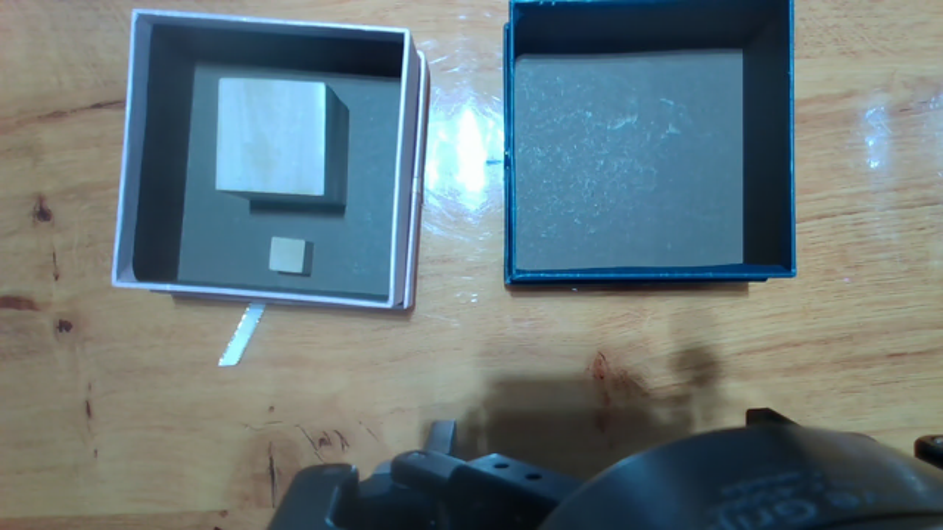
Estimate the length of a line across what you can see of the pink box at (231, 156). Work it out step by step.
Actual size ≈ 16.0 cm
Opposite edges: (124, 149), (424, 171)
Apparent size = √((424 - 124)² + (171 - 149)²) = 301 px
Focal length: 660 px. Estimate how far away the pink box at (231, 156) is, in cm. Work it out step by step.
Depth = focal length × actual size / apparent size = 660 × 16.0 / 301 = 35.1 cm
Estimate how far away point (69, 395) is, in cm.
42.9
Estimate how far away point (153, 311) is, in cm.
42.7
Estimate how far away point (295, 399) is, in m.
0.427
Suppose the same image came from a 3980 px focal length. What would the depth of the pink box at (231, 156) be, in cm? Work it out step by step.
Depth = focal length × actual size / apparent size = 3980 × 16.0 / 301 = 211.6 cm
